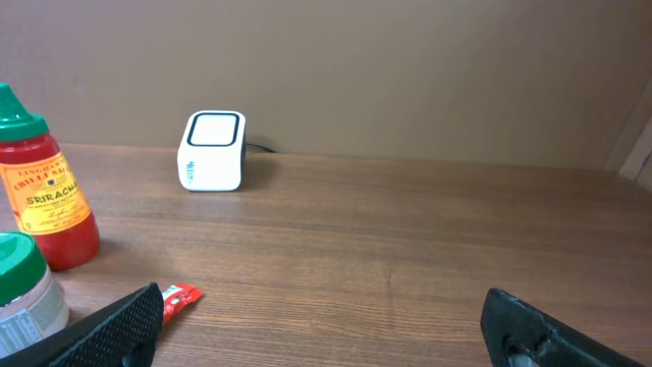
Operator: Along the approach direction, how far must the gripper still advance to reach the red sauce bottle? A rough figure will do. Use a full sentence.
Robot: Moving straight along its axis, the tool tip reaches the level of the red sauce bottle after 196mm.
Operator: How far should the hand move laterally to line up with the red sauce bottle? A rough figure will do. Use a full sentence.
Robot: Centering the tool tip on the red sauce bottle calls for a sideways translation of 256mm to the left.
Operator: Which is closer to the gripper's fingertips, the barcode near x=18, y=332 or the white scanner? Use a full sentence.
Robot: Among the barcode near x=18, y=332 and the white scanner, the end effector's fingertips are closer to the barcode.
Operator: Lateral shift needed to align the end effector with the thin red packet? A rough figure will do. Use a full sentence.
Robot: The off-center distance of the thin red packet from the gripper centerline is 132mm to the left.
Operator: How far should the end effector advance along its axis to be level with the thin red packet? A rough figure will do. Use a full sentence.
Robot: Along the tool axis, the thin red packet sits beyond the tool tip by 161mm.
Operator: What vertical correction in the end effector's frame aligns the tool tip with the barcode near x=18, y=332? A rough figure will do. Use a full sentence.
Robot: The up/down move of the end effector in its own frame that lines it up with the barcode near x=18, y=332 is 126mm down.
